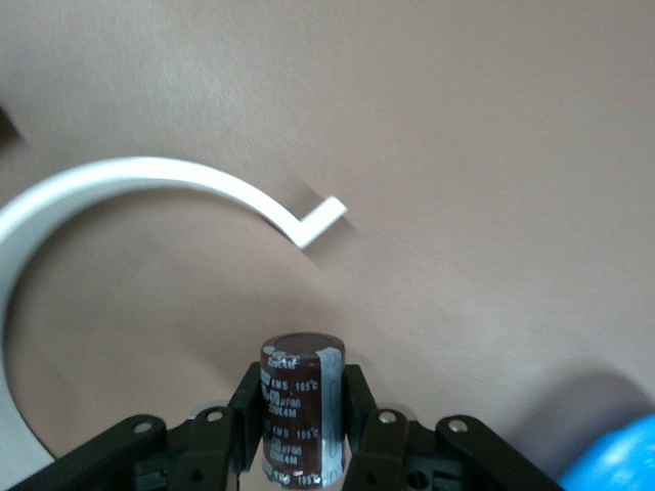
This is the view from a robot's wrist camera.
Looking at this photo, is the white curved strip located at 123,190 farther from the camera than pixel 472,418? yes
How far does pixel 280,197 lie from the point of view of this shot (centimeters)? 18.3 cm
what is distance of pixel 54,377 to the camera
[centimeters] 17.9 cm
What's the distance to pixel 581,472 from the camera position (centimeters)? 18.3 cm
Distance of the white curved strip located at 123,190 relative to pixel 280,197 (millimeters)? 69 mm
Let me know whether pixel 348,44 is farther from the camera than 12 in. no
